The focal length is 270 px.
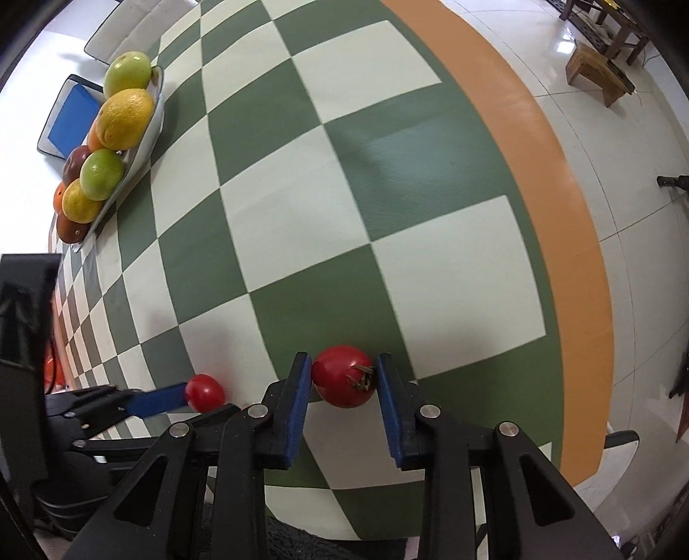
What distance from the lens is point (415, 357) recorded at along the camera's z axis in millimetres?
132

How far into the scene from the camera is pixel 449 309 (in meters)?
0.125

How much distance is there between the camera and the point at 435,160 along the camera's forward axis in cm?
11.9

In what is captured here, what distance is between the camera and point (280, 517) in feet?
0.583

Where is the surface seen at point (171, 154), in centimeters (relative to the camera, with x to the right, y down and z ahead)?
(-14.8, -12.0, 17.3)

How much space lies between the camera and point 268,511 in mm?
181

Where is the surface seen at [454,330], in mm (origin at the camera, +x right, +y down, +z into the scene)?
(56, 19, 125)

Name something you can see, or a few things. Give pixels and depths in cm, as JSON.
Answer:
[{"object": "bigger red tomato", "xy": [342, 376], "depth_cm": 11.5}]

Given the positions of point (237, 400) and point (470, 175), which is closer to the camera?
point (470, 175)

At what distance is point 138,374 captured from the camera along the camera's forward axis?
0.216 meters

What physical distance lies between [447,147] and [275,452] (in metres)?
0.150

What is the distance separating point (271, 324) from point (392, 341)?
0.071 metres

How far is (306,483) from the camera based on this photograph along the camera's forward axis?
162 millimetres

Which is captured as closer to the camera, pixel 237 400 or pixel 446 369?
pixel 446 369

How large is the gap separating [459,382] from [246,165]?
0.181 m

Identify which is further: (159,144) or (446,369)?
(159,144)

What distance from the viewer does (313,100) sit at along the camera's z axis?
0.437 ft

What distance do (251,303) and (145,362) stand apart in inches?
6.39
